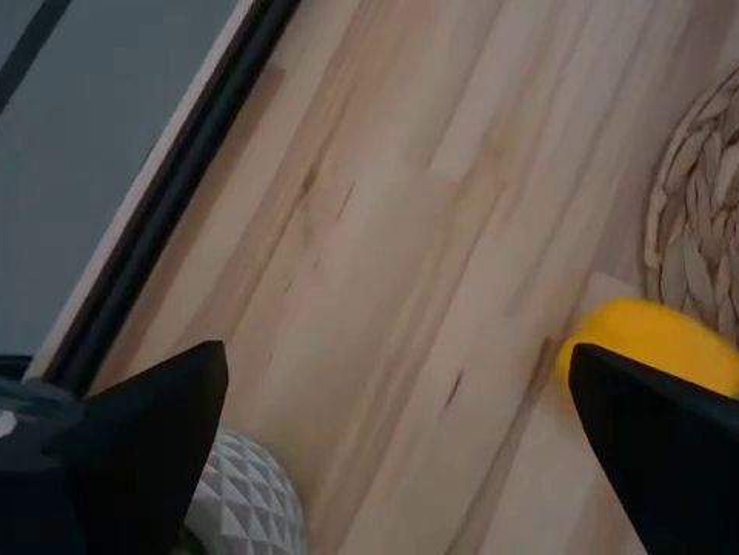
What's the depth to pixel <219, 84>?
A: 0.671m B: 0.321m
B
Camera-to-pixel <210, 179> range?
A: 0.155m B: 0.325m C: 0.224m D: 0.107m
B
Going by depth from the camera, is pixel <302, 299> the nearer one relative to pixel <170, 427>?
A: No B: Yes
A
Is pixel <36, 105> nearer the camera than pixel <86, 295> is?
A: Yes B: No
B
Is the gap between the camera and pixel <224, 248> smaller than 0.1m?
A: Yes B: No
B
Taking depth into account, what's the distance between pixel <170, 427> and pixel <36, 105>?
A: 1.497m B: 2.564m
A
dist pixel <224, 248> to pixel <86, 295>?
A: 0.050m B: 0.085m
B
Compute the norm of the vector from pixel <210, 179> to pixel <302, 299>.
A: 0.275m B: 0.101m C: 0.167m
B
